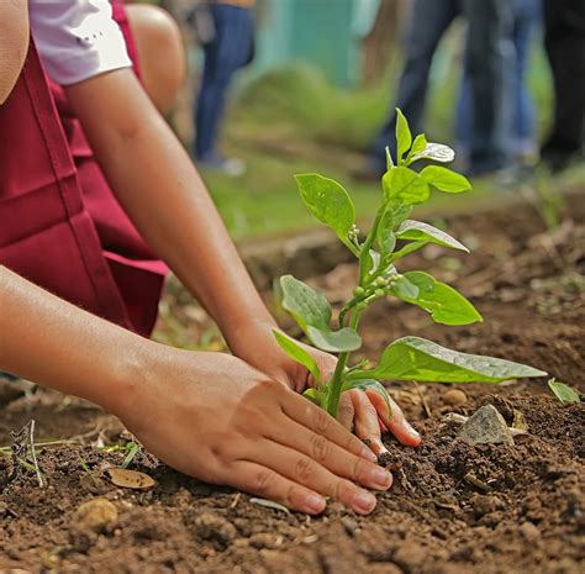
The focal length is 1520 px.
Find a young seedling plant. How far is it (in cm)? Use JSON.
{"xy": [388, 283], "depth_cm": 93.7}
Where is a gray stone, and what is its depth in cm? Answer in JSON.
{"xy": [485, 428], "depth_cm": 103.1}
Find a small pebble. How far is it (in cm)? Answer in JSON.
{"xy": [95, 515], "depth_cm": 93.5}
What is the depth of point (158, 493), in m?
0.976
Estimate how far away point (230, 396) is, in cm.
95.1
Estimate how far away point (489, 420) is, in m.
1.035
